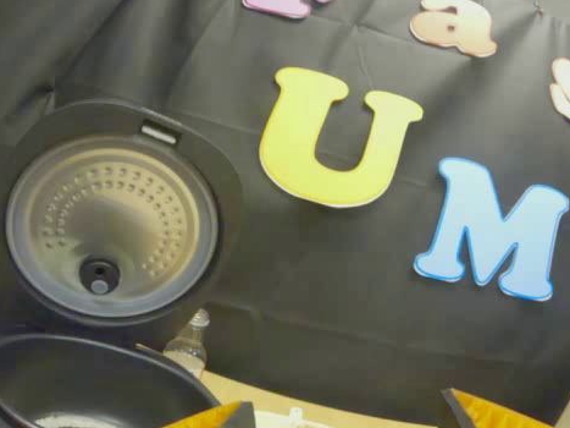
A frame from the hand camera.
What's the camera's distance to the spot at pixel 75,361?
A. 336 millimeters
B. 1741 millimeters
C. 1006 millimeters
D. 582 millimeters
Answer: A
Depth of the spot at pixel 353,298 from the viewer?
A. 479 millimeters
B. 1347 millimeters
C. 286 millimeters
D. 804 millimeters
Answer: D
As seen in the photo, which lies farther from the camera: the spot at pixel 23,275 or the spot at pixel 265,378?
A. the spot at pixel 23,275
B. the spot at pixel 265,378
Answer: B
